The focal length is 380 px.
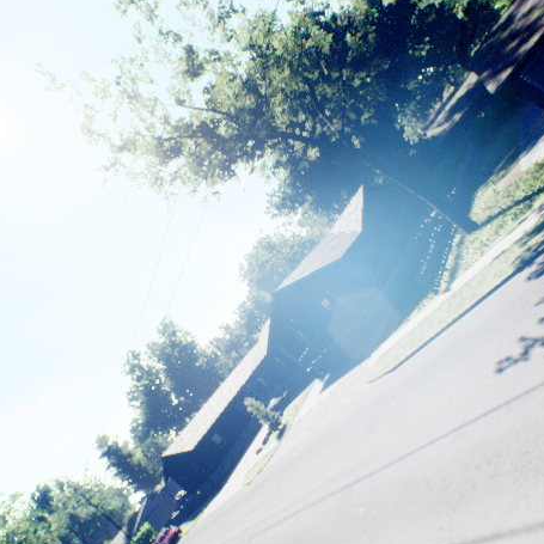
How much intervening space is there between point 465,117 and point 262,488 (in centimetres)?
4859

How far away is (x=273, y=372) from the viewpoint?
4020 centimetres

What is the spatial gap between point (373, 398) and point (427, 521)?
777 cm

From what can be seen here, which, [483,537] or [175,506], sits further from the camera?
[175,506]

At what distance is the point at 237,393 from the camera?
47.3 metres

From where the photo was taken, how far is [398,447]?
1024 cm

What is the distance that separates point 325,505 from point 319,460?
11.8 ft

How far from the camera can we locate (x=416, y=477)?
335 inches

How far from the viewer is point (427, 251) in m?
19.2

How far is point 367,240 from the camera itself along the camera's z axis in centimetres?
2804

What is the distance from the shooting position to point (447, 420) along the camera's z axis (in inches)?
354

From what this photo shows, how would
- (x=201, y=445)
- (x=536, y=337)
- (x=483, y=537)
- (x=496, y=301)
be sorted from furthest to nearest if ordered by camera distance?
1. (x=201, y=445)
2. (x=496, y=301)
3. (x=536, y=337)
4. (x=483, y=537)

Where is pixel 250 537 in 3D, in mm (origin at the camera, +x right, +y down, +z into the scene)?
(-929, 11774, 16685)

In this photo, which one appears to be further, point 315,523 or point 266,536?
point 266,536

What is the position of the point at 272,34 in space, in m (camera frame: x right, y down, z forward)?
(0.04, -13.84, 22.68)

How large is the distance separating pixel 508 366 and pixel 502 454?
236 centimetres

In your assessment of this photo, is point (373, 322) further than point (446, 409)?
Yes

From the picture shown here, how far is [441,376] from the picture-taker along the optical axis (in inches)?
431

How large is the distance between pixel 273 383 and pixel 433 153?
3609 cm

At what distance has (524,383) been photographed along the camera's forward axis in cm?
744

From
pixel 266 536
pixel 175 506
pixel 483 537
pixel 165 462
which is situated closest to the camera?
pixel 483 537

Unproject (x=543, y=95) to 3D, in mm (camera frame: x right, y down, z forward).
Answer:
(14029, -9098, 19538)

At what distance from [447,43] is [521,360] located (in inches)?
3324
